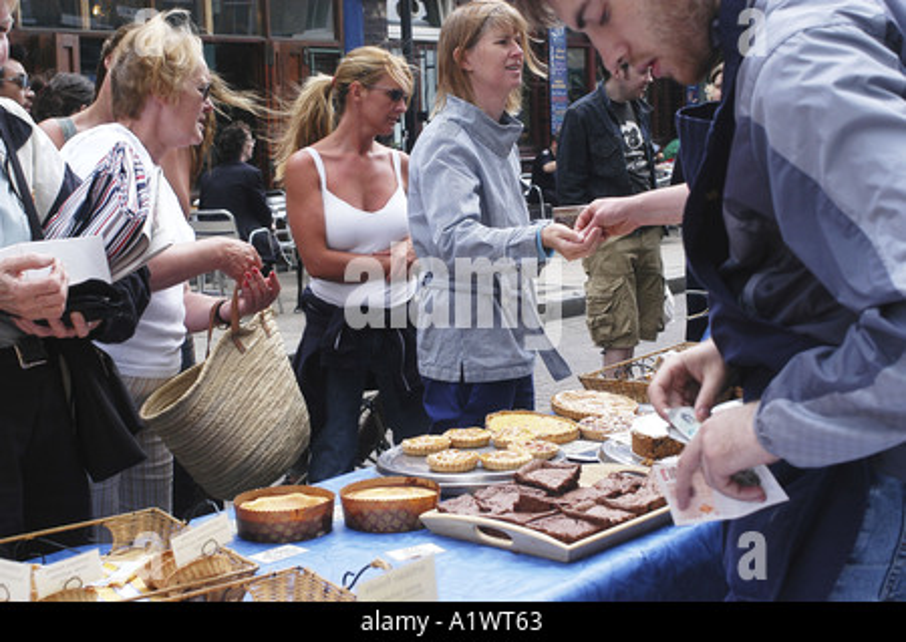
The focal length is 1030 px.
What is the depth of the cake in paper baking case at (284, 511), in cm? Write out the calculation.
Endpoints: (235, 514), (334, 514)
Real size ≈ 20.4 cm
Size in pixels = 334 − 235 = 99 px
Distance from the camera = focal length × real size / size in pixels = 1030 × 20.4 / 99 = 212.2 cm
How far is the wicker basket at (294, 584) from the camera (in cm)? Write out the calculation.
Endpoints: (246, 594), (354, 594)
Real size ≈ 17.8 cm
Size in pixels = 354 − 246 = 108 px
Distance from the camera = focal length × real size / size in pixels = 1030 × 17.8 / 108 = 169.8 cm
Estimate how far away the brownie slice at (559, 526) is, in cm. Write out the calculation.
Endpoints: (526, 525), (601, 530)
Real size ≈ 14.6 cm
Size in pixels = √((601 − 526)² + (530 − 525)²) = 75 px
Distance from the camera = focal length × real size / size in pixels = 1030 × 14.6 / 75 = 200.5 cm
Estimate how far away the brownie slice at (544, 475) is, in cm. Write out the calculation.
Endpoints: (514, 476), (579, 479)
Real size ≈ 14.6 cm
Size in pixels = √((579 − 514)² + (479 − 476)²) = 65 px
Distance from the camera = focal length × real size / size in pixels = 1030 × 14.6 / 65 = 231.4 cm
